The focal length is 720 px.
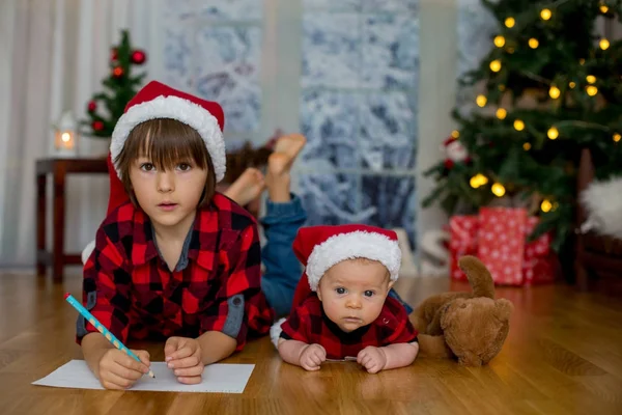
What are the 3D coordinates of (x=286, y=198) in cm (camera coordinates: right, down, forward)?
(-7, -3, 210)

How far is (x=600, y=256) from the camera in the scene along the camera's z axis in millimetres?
2857

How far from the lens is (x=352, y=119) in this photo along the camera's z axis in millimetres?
3770

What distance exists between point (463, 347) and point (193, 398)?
0.59m

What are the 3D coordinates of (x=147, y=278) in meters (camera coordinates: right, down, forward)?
(-0.35, 0.15, 1.56)

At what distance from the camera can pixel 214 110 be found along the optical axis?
158cm

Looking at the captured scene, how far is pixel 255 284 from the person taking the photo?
1.63m

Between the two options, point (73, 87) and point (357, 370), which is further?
point (73, 87)

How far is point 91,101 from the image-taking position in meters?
3.37

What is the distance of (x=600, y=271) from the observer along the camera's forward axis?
2.89m

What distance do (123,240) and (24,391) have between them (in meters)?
0.40

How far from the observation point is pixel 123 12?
3.64 meters

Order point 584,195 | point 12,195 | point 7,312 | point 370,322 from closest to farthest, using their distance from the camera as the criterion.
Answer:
point 370,322 < point 7,312 < point 584,195 < point 12,195

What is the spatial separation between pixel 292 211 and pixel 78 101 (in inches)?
77.8

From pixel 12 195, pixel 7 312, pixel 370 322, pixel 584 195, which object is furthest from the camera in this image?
pixel 12 195

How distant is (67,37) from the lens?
3.64m

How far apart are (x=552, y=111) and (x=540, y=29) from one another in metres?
0.44

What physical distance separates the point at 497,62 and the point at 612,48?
486 mm

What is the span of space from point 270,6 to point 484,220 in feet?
5.09

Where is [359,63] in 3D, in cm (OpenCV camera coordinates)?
(25, -75, 375)

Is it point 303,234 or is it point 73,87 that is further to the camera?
point 73,87

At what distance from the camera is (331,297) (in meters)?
1.43

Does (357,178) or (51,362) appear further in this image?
(357,178)
